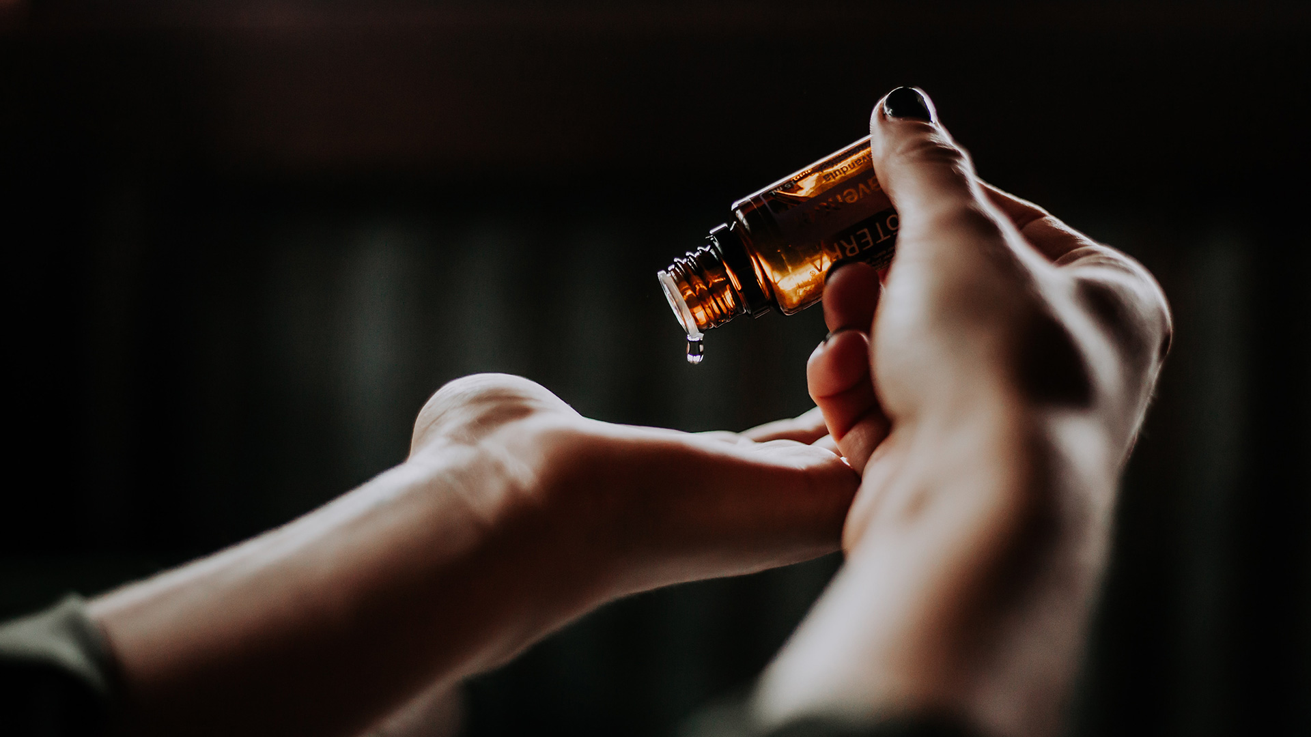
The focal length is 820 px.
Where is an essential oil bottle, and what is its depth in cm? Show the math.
Position in the image: (783, 244)
Edge pixels: (675, 315), (877, 184)
Size in the image = √((877 - 675)² + (315 - 184)²) = 241 px
Real size ≈ 5.7 cm
Depth = focal length · real size / size in the image = 820 · 5.7 / 241 = 19.4 cm
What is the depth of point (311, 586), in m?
0.151
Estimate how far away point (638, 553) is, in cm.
18.7
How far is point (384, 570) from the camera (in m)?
0.157
